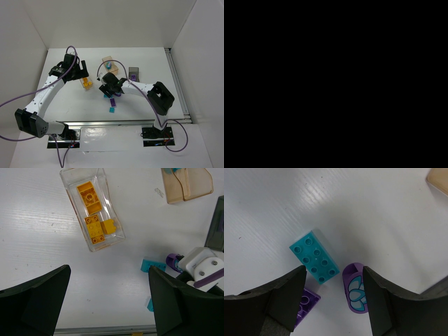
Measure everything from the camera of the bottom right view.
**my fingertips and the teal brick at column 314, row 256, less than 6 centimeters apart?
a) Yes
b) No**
a) Yes

